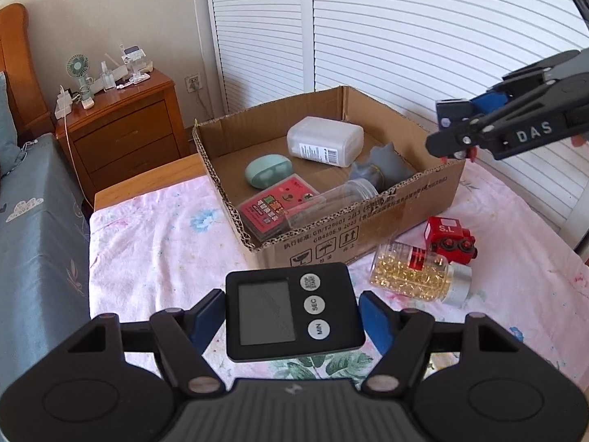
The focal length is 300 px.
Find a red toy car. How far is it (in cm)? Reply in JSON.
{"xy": [447, 237], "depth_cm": 28.4}
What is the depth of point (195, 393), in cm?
5.5
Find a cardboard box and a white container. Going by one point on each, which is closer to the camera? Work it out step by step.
Cardboard box: pixel (227, 141), depth ≈ 42.0 cm
White container: pixel (329, 141), depth ≈ 36.0 cm
Comparison: 36.0 < 42.0
Closer: white container
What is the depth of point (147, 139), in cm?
103.2
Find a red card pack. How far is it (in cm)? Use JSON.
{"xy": [263, 212], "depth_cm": 31.7}
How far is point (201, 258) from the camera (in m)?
0.316
